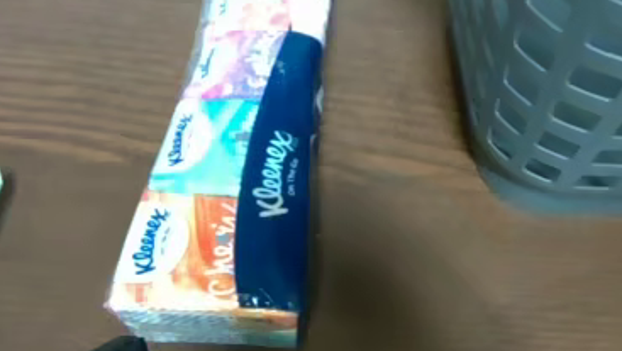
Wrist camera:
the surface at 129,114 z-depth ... 35.1 cm.
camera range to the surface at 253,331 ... 24.1 cm.
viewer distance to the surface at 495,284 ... 28.5 cm.
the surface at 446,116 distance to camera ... 35.6 cm.
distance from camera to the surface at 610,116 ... 21.4 cm.
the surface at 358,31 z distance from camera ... 40.3 cm.
